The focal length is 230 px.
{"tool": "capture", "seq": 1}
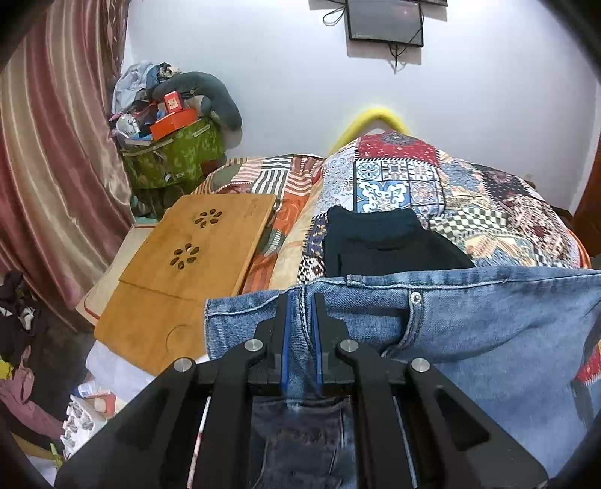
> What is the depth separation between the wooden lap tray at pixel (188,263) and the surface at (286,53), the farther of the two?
~52.0 cm
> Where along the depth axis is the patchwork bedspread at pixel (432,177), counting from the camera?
~48.5 cm
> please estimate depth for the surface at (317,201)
~56.6 cm
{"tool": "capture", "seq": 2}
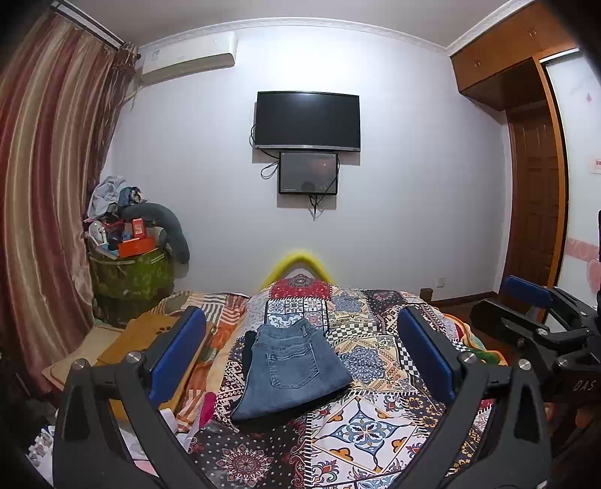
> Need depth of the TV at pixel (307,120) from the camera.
~144.8 cm
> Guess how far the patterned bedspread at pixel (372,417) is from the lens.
~32.3 cm
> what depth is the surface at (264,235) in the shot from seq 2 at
~165.6 cm
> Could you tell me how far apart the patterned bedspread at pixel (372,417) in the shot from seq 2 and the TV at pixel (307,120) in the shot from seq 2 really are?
~162.6 cm
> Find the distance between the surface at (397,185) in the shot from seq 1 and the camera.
~50.9 cm
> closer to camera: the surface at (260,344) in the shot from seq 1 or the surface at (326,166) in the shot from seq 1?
the surface at (260,344) in the shot from seq 1
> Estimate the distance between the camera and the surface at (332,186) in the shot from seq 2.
~153.7 cm
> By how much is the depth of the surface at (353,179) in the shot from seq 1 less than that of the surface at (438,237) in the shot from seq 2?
120.0 cm
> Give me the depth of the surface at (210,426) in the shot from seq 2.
~34.1 cm
